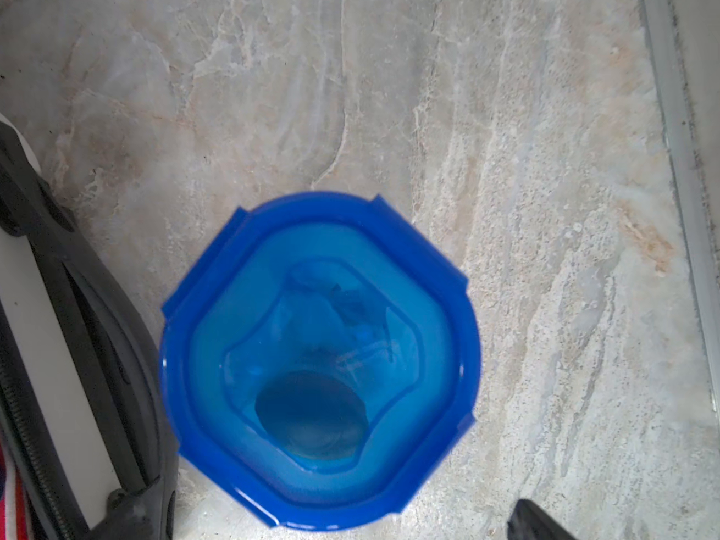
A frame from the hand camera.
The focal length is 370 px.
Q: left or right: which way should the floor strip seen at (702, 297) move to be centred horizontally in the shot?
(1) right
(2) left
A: 2
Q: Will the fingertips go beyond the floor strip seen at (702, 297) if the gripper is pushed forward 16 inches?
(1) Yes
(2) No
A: 1
